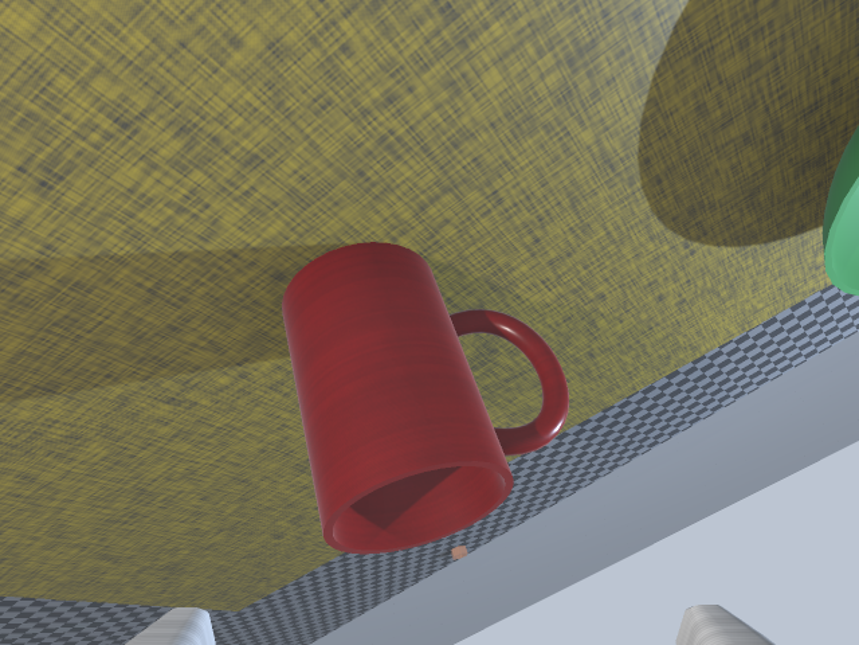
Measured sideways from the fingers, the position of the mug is 0.010 meters to the left.
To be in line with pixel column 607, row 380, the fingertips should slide 0.111 meters to the right.
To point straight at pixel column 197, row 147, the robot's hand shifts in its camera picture up.
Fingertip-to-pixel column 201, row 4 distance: 0.157 meters.
